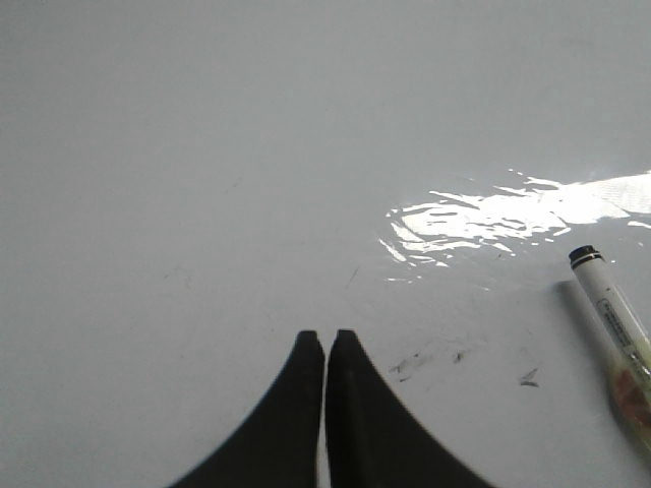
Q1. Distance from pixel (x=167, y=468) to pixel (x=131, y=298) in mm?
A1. 97

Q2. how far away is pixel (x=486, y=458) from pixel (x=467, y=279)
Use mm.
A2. 91

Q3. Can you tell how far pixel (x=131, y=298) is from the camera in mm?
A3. 299

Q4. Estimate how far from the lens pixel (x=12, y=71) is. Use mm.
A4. 402

